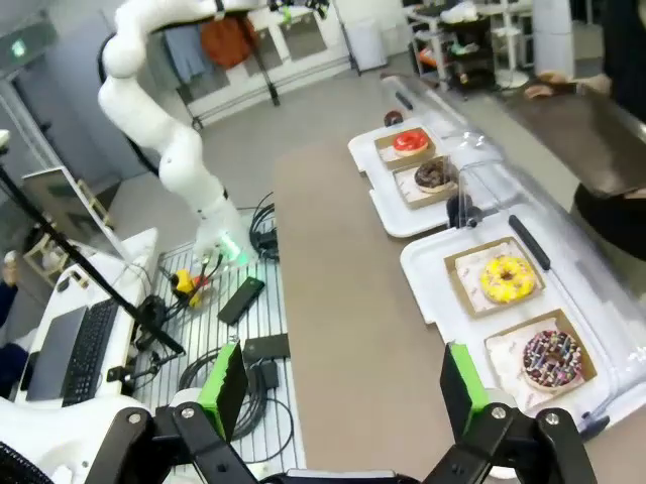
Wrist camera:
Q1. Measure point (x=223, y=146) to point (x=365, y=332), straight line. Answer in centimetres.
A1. 339.4 cm

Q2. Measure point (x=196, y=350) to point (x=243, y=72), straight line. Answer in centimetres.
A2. 392.0 cm

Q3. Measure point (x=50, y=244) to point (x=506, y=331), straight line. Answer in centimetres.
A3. 318.5 cm

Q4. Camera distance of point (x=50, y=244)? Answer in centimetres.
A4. That's 240.5 cm.

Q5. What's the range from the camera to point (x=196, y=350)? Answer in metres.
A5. Close to 0.893 m.

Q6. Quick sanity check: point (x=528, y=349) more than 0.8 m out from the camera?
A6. nope

